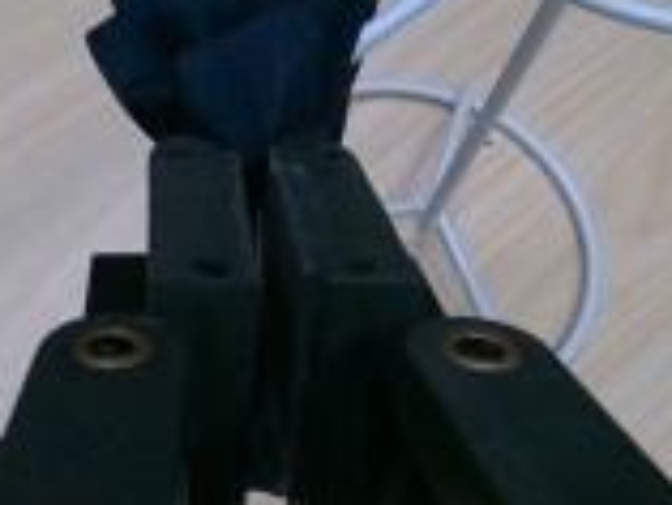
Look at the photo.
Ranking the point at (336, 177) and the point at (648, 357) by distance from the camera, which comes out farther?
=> point at (648, 357)
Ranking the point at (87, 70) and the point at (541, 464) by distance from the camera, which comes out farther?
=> point at (87, 70)
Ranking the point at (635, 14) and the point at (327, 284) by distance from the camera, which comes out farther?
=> point at (635, 14)
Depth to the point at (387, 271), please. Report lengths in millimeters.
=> 85
